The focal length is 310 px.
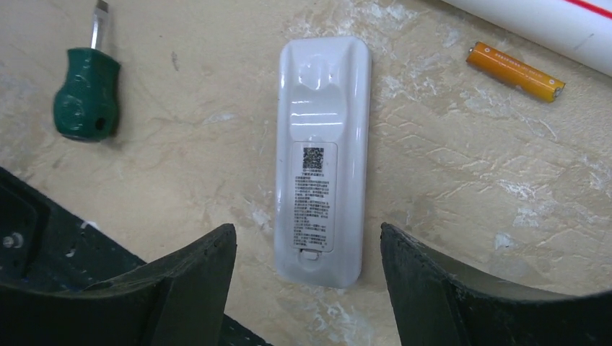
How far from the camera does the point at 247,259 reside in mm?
200

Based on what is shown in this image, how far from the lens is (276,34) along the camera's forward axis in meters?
0.183

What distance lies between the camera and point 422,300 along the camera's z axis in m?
0.093

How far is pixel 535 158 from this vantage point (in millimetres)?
149

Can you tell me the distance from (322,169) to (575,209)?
0.121 m

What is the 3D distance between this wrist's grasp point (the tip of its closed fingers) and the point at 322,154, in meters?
0.041

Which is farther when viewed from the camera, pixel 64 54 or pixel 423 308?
pixel 64 54

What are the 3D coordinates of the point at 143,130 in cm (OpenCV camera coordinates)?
(-11.7, -3.2, 21.7)

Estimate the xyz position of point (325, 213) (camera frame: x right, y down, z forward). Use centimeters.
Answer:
(0.7, 1.9, 16.4)

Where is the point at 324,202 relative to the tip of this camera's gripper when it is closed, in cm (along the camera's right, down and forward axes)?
(0.8, -1.3, 1.5)

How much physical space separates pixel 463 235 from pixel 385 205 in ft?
0.138

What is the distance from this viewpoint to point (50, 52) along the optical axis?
23.8cm

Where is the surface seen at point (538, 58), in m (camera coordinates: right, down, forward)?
(0.106, -0.056, 0.146)

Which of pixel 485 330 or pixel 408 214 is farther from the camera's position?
pixel 408 214

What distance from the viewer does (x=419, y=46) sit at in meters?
0.161

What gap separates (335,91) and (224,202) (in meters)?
0.100

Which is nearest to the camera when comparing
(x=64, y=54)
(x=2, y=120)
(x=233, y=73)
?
(x=233, y=73)

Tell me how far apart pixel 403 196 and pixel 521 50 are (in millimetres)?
89

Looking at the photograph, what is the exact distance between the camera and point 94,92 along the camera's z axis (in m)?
0.199

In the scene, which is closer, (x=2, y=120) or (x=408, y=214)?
(x=408, y=214)

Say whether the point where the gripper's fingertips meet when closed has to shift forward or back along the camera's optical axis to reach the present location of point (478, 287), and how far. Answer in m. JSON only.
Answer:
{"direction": "back", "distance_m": 0.076}

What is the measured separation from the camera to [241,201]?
7.79 inches

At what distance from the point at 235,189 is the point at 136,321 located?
5.40 inches

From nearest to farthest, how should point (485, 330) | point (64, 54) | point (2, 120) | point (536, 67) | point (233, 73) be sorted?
point (485, 330)
point (536, 67)
point (233, 73)
point (64, 54)
point (2, 120)

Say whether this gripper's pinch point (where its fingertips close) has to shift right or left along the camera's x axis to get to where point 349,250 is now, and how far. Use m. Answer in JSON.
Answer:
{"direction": "right", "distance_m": 0.022}

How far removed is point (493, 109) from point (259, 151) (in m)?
0.129

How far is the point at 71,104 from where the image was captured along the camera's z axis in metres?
0.195
